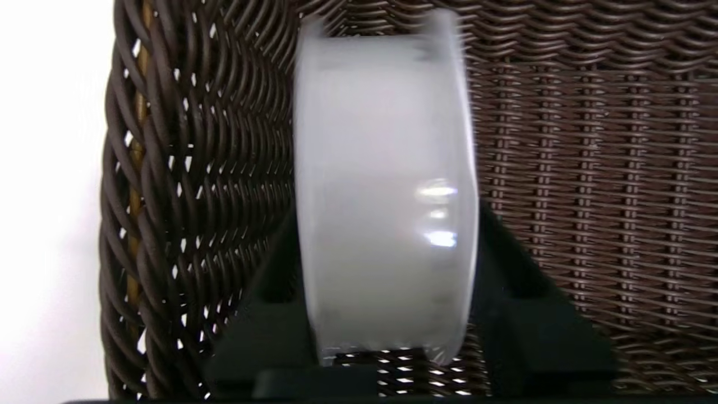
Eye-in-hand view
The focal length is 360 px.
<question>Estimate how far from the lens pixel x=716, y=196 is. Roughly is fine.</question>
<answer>About 18 cm.</answer>
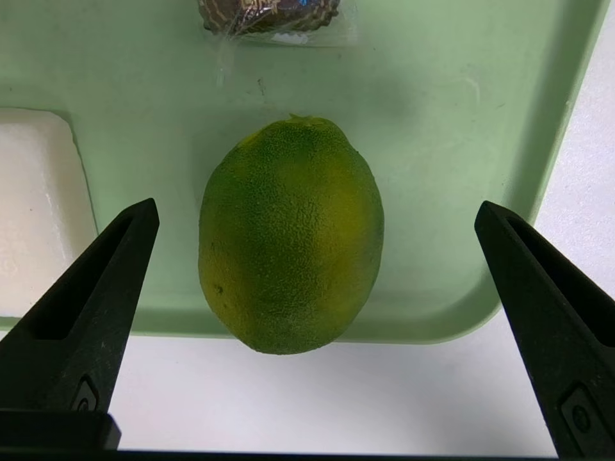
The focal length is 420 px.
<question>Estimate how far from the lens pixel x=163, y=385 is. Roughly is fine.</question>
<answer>About 23 cm.</answer>
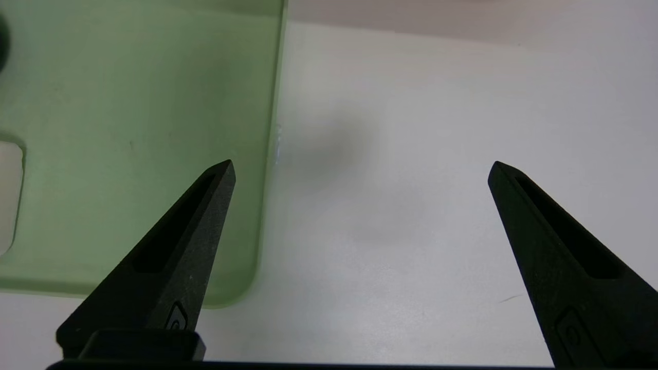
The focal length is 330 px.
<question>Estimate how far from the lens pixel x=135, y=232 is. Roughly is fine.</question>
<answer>About 25 cm.</answer>
